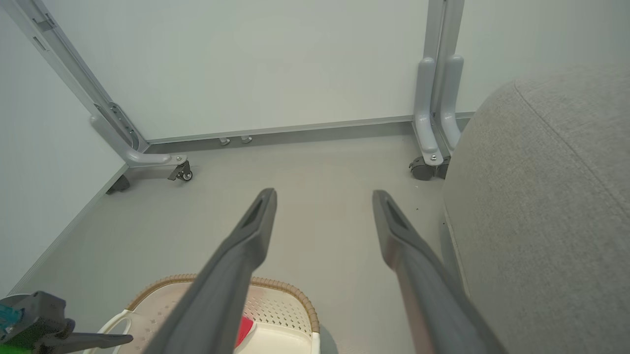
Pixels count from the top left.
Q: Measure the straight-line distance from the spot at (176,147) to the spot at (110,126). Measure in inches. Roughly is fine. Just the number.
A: 10
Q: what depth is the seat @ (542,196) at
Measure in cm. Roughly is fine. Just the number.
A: 20
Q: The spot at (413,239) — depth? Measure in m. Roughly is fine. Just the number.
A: 0.08
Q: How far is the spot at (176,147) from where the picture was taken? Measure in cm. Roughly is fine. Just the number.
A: 93
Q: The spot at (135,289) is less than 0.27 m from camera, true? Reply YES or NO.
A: NO.
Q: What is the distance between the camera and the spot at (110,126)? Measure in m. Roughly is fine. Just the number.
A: 0.70
